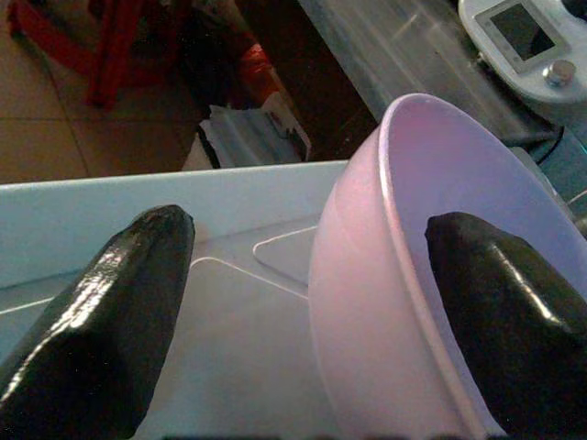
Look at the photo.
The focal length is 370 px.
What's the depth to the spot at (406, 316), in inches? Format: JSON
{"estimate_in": 2.6}
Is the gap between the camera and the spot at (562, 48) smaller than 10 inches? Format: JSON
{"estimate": false}
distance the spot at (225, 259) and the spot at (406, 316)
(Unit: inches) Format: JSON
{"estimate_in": 2.9}
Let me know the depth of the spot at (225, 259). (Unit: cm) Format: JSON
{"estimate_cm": 12.5}
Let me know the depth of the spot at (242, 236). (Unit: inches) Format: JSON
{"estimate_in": 5.3}
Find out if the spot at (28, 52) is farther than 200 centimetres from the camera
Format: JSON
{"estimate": false}
